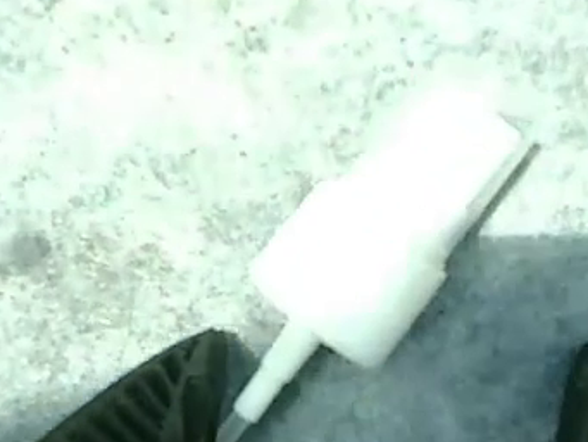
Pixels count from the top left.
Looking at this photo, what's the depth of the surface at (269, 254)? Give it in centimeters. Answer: The z-distance from the camera to the surface at (269, 254) is 11.3 cm.
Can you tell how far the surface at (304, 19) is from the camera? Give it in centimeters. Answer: The range from the camera to the surface at (304, 19) is 11.6 cm.
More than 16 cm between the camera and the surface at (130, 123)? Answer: No
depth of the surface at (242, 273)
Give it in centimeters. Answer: The surface at (242, 273) sits 12.1 cm from the camera.
